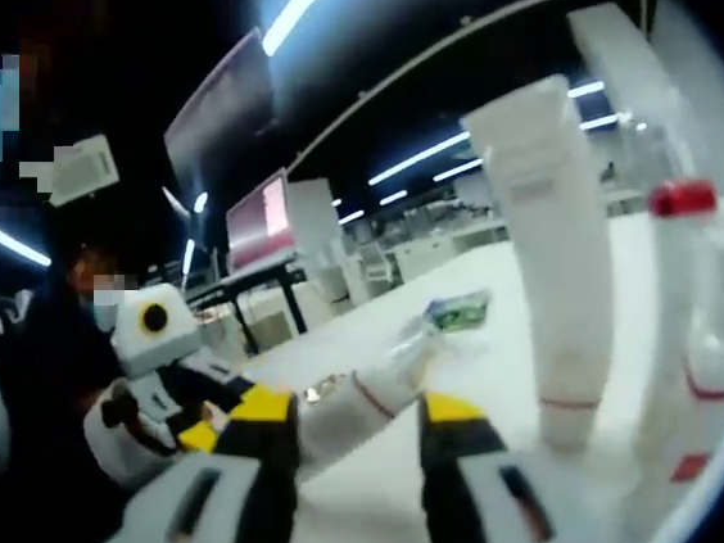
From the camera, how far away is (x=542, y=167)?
0.086m

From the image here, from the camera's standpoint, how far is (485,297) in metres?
0.419

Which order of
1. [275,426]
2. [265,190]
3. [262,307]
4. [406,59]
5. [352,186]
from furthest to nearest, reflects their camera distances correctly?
[352,186] > [406,59] > [262,307] > [265,190] > [275,426]

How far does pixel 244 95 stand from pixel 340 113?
297.6 centimetres

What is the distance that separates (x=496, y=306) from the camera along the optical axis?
369 mm

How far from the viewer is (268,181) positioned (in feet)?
2.443

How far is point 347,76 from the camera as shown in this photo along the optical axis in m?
2.383

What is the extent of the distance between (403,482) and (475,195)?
547.8 cm

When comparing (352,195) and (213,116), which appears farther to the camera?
(352,195)

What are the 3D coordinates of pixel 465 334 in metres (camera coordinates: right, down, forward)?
(0.131, 0.079, 0.318)

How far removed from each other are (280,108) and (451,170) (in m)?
5.062

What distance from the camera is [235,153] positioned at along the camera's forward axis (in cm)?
69.3

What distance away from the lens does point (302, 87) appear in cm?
241.8

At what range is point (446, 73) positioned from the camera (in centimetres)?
260.3

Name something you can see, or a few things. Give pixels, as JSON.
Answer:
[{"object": "red cap", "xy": [684, 199]}]

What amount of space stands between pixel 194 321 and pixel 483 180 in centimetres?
551.2

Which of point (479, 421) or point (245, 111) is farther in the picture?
point (245, 111)

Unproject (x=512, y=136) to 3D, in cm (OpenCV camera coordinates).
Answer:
(6.5, -5.9, 9.3)
